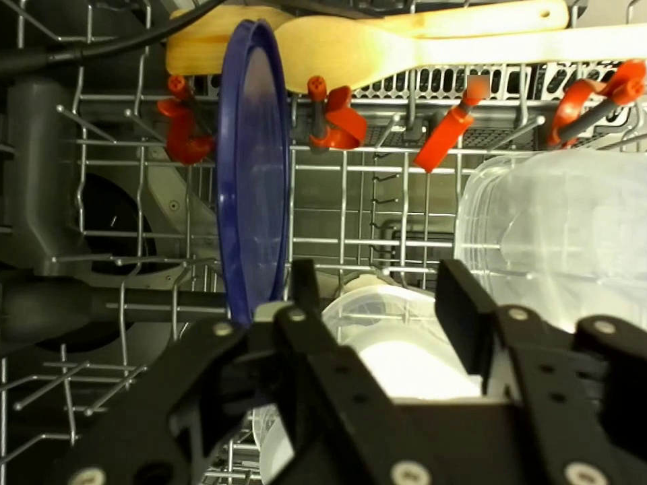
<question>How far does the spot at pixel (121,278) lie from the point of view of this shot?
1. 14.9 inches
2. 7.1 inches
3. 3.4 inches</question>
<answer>1. 14.9 inches</answer>
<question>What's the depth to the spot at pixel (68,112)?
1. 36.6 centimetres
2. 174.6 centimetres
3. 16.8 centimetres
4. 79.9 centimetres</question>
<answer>1. 36.6 centimetres</answer>
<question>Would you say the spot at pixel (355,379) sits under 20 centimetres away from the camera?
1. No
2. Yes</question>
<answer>2. Yes</answer>
